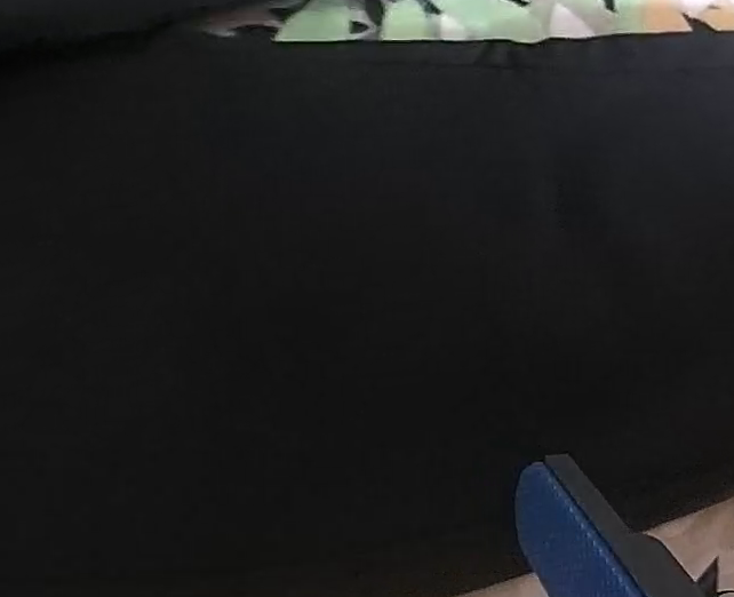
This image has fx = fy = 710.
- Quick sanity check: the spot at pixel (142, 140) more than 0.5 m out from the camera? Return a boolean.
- false
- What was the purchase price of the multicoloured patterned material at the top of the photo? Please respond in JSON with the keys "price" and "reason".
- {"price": null, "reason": "The purchase price cannot be determined from the photo."}
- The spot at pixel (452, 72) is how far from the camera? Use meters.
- 0.260 m
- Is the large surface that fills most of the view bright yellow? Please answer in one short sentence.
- No, it is black.
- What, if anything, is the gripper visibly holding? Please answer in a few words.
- Nothing that can be seen.
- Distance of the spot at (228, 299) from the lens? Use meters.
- 0.231 m
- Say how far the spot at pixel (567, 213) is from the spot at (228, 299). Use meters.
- 0.123 m
